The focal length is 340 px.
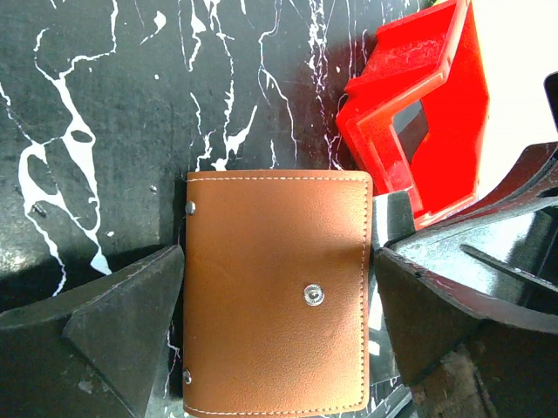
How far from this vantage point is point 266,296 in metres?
0.14

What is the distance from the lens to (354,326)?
145mm

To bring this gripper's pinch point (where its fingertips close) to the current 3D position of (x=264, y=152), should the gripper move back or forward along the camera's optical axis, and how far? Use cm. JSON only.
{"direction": "forward", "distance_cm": 5.1}

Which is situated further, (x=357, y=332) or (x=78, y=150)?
(x=357, y=332)

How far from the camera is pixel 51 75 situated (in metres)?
0.12

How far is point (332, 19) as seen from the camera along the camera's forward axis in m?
0.26

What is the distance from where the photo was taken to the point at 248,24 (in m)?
0.19

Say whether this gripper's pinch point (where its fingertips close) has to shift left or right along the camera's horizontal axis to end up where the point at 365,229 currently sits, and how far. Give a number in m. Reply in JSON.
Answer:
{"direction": "right", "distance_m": 0.039}

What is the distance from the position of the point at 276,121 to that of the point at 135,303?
0.14m

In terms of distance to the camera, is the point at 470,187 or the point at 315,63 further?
the point at 470,187

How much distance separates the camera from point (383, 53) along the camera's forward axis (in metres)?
0.29

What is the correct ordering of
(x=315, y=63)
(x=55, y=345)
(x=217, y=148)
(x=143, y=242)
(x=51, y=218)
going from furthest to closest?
(x=315, y=63) → (x=217, y=148) → (x=143, y=242) → (x=51, y=218) → (x=55, y=345)

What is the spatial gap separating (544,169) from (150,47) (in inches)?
7.81

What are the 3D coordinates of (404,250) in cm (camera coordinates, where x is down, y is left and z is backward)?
(1.7, -5.4, -14.8)

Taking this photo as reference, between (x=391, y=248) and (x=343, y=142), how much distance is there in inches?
5.51

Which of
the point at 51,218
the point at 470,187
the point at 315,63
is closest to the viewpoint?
the point at 51,218

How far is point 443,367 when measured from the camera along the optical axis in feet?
0.28

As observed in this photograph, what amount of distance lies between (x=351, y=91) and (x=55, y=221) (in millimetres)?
218

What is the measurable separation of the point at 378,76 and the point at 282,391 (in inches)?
8.57

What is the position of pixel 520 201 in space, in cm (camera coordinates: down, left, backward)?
(-0.5, -11.2, -15.6)

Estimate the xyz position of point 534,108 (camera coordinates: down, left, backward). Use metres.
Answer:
(-0.205, -0.502, -0.664)

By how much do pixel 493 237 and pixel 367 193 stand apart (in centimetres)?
6.4

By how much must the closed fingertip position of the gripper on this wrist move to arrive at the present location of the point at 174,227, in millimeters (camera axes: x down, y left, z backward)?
(-12, 46, -4)

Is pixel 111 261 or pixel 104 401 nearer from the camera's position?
pixel 104 401

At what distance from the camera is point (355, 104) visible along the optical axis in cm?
24.9

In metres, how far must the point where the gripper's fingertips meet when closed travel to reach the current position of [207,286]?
0.03

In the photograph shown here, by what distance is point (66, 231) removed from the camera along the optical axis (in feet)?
0.39
